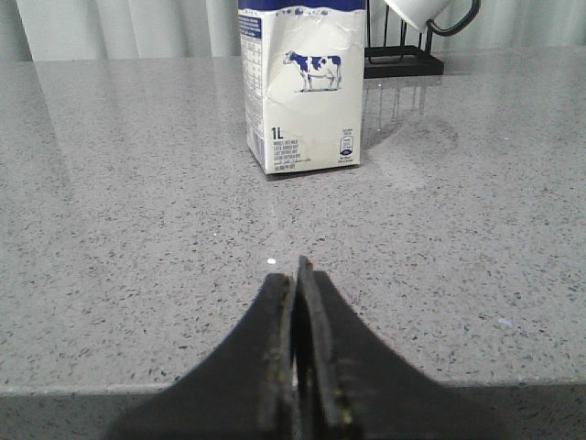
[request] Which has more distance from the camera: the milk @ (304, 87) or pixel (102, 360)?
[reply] milk @ (304, 87)
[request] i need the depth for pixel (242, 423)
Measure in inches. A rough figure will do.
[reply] 2
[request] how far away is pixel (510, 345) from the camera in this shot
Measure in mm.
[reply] 186
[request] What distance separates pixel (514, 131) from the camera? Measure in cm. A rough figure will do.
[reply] 40
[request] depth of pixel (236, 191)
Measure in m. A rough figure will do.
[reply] 0.31
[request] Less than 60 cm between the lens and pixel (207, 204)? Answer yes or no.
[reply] yes
